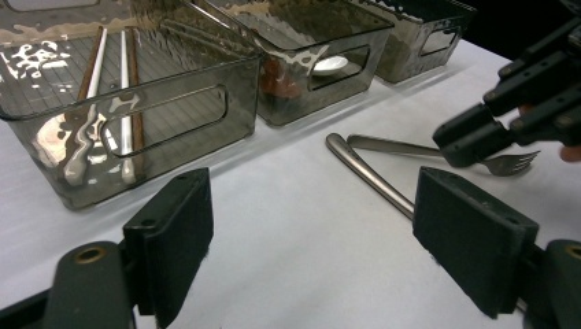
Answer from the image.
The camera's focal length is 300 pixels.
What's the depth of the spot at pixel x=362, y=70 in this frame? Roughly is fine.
31 cm
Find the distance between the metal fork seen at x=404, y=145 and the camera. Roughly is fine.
28 cm
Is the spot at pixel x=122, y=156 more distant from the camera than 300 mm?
no
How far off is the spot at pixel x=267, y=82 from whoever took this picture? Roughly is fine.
25 cm
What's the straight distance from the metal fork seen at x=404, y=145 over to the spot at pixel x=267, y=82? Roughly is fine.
14 cm
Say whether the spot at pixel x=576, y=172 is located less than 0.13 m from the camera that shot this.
no
